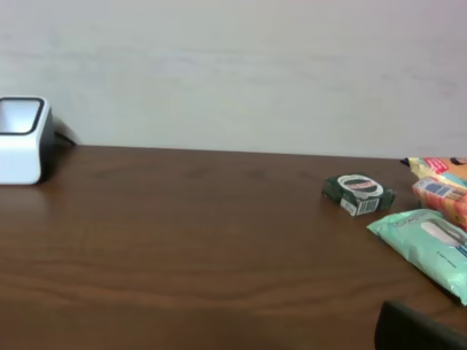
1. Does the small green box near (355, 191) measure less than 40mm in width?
no
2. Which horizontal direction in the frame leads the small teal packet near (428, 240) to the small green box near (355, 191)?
left
